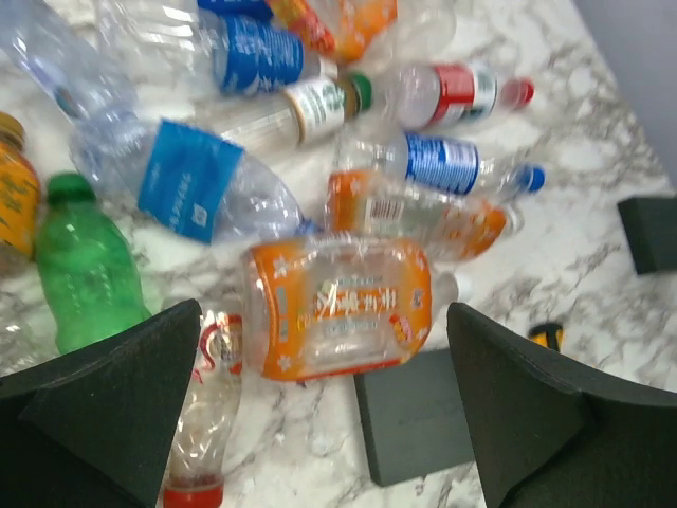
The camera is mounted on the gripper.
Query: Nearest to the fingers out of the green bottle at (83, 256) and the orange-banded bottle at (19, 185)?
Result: The green bottle
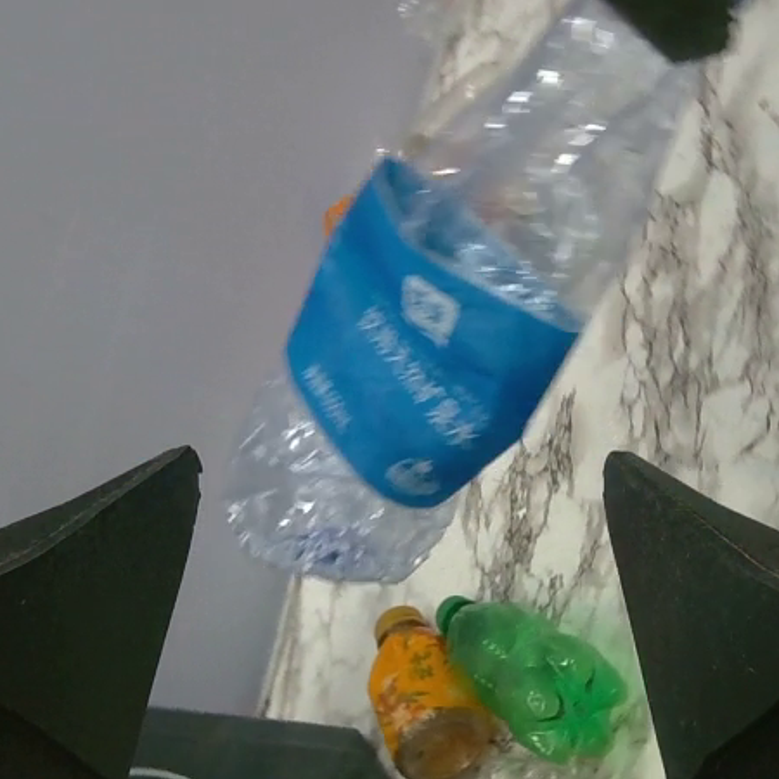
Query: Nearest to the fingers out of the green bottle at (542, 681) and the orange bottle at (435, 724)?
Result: The green bottle
